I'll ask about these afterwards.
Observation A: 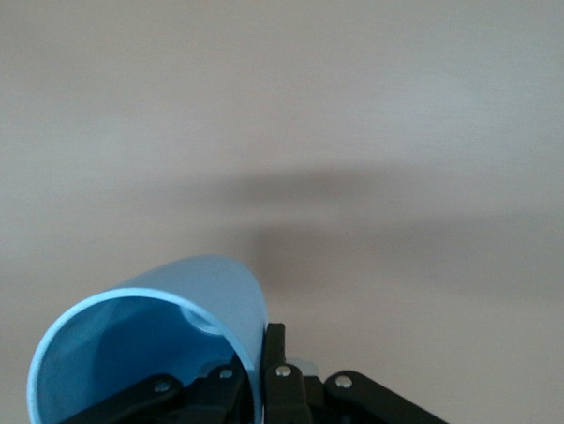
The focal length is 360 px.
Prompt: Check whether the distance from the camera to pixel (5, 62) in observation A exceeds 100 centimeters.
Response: Nope.

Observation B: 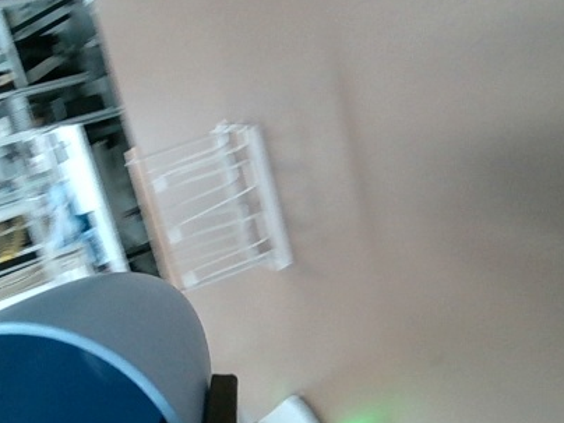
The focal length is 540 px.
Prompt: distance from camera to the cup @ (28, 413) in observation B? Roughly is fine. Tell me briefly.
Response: The camera is 17 centimeters from the cup @ (28, 413) in observation B.

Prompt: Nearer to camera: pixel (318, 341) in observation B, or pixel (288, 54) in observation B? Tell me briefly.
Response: Pixel (288, 54) in observation B, by the look of it.

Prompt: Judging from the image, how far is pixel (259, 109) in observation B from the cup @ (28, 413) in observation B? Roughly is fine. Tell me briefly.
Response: Roughly 65 centimeters.

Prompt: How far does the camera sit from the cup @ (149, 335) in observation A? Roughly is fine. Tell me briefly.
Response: Around 19 centimeters.

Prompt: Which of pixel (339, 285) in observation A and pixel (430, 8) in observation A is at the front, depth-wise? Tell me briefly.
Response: Pixel (430, 8) in observation A is nearer the lens.

